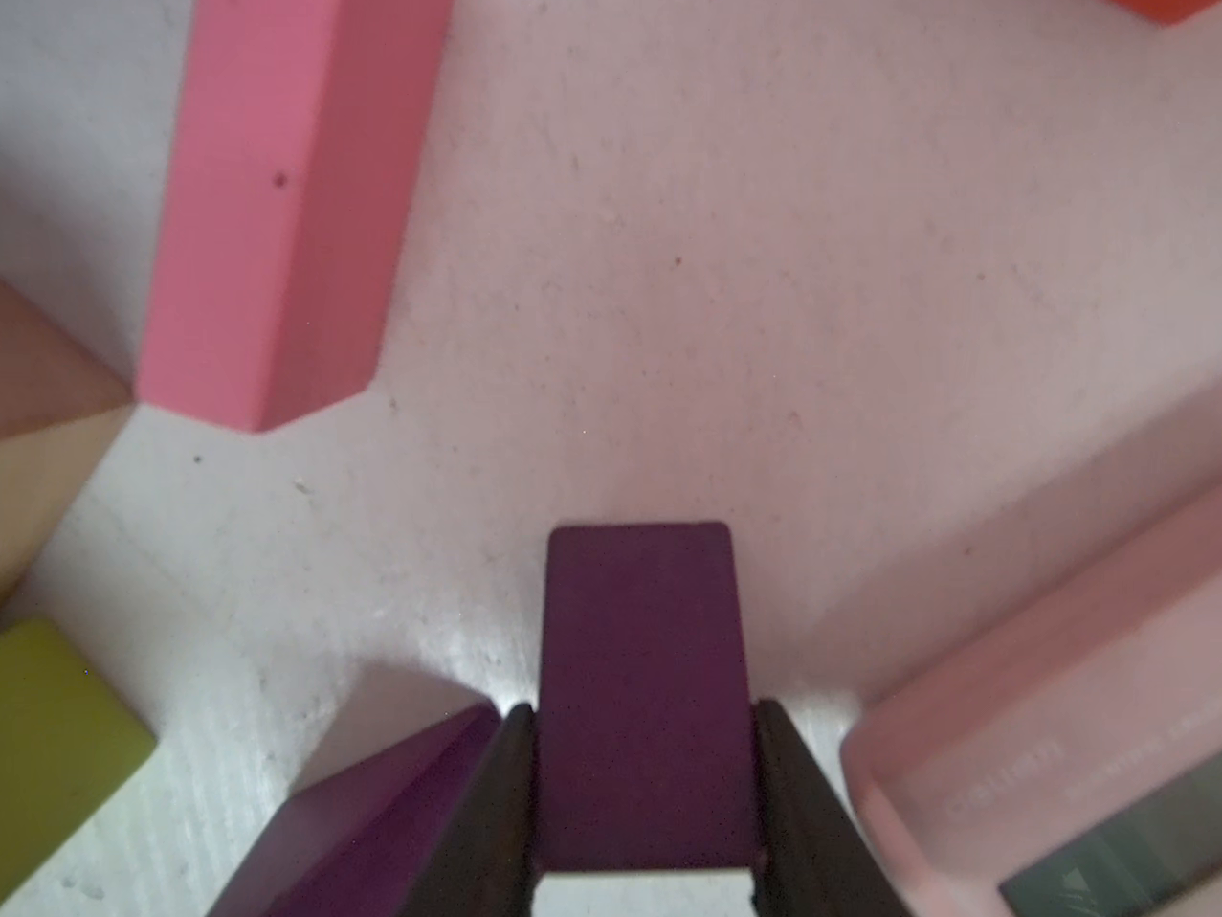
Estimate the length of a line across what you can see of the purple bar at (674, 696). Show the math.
Actual size ≈ 2.8 cm
Edges: (541, 701), (747, 694)
Size in pixels = √((747 − 541)² + (701 − 694)²) = 206 px
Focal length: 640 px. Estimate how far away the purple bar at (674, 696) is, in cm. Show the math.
Depth = focal length × actual size / size in pixels = 640 × 2.8 / 206 = 8.7 cm
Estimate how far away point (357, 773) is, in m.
0.11
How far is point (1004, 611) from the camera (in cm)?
10.5
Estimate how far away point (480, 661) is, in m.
0.11
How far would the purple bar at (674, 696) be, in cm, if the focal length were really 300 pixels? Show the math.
Depth = focal length × actual size / size in pixels = 300 × 2.8 / 206 = 4.1 cm
